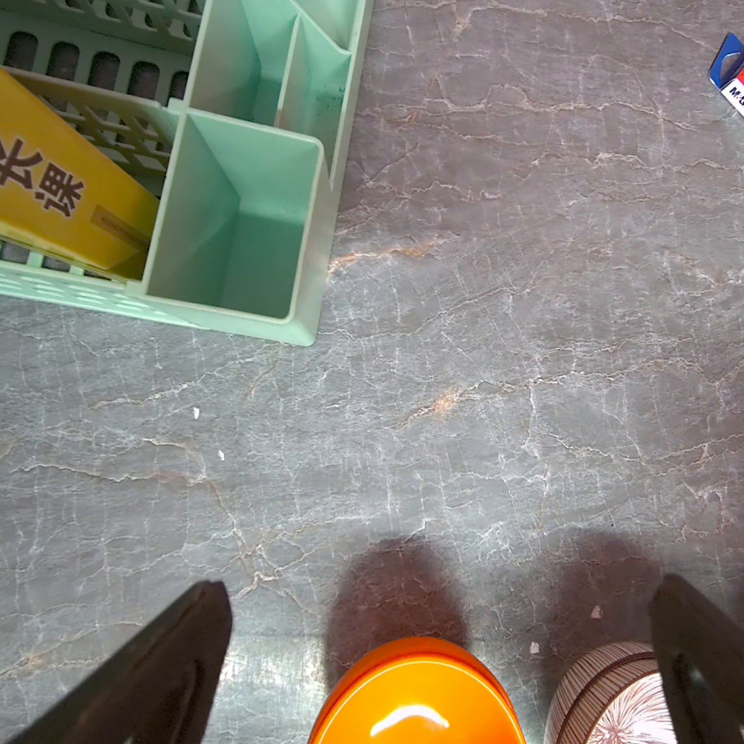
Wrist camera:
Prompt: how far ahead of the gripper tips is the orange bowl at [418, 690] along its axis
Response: 7.1 cm

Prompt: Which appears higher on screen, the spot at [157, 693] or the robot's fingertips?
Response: the robot's fingertips

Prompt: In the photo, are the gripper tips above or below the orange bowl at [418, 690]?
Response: above

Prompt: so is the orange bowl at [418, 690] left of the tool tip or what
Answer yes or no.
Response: yes

